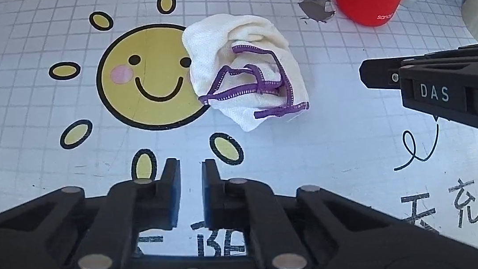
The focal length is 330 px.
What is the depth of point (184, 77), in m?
0.306
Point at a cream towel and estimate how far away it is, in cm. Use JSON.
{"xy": [245, 69], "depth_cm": 23.6}
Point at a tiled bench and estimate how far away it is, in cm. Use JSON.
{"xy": [26, 74], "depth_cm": 30.5}
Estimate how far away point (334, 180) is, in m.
0.254
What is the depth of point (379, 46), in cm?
32.9
